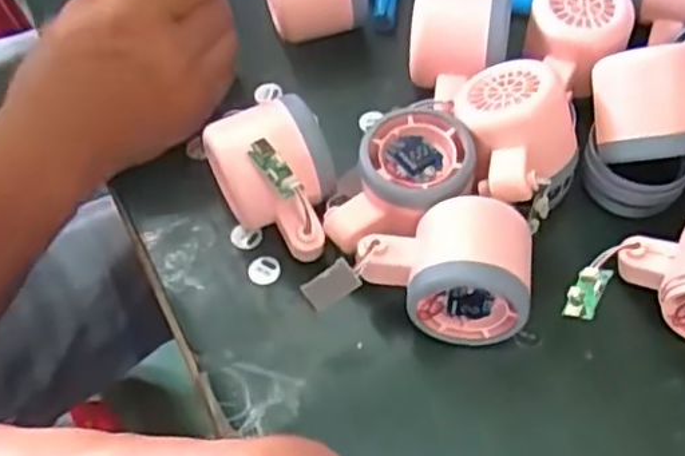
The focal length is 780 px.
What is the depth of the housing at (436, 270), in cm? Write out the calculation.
Edges: (355, 260), (532, 260)
True size ~ 8.7 cm
Size in the image = 532 - 355 = 177 px
Depth = focal length * true size / size in the image = 780 * 8.7 / 177 = 38.3 cm
